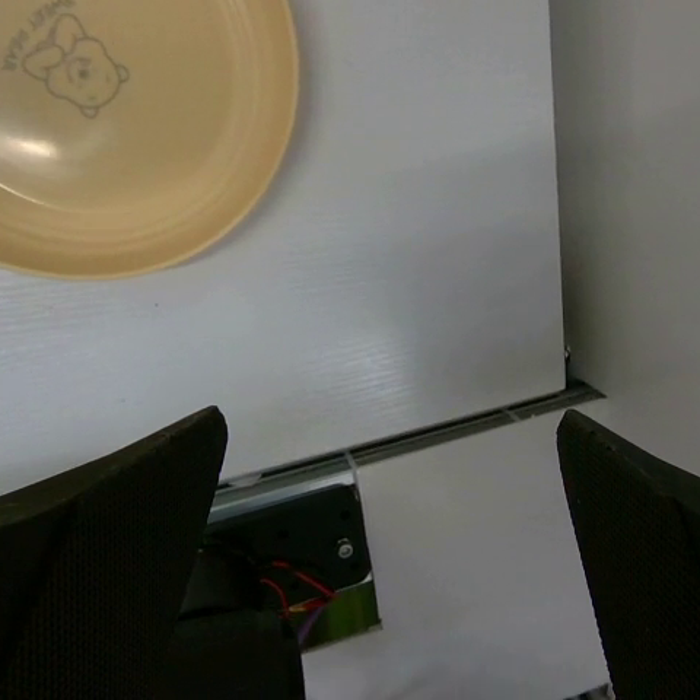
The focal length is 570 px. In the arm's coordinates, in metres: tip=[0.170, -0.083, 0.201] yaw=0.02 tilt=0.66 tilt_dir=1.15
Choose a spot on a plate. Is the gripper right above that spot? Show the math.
Plate: at (113, 131)
Where the gripper would land: (297, 290)
Error right in the image ≈ -0.084 m
Error up in the image ≈ 0.084 m
Image right, in the arm's axes = (cos(yaw), sin(yaw)) = (cos(0.02), sin(0.02)) = (1.000, 0.020)
Image up, in the arm's axes = (-sin(yaw), cos(yaw)) = (-0.020, 1.000)
Move = error right × image right + error up × image up = -0.084 × (1.000, 0.020) + 0.084 × (-0.020, 1.000) = (-0.086, 0.082) m
New position = tip + move = (0.170, -0.083) + (-0.086, 0.082) = (0.084, -0.001) m
Length of the move = √((-0.086)² + 0.082²) = 0.119 m
Lined up (within 0.02 m)? 0.119 ≥ 0.02, so no
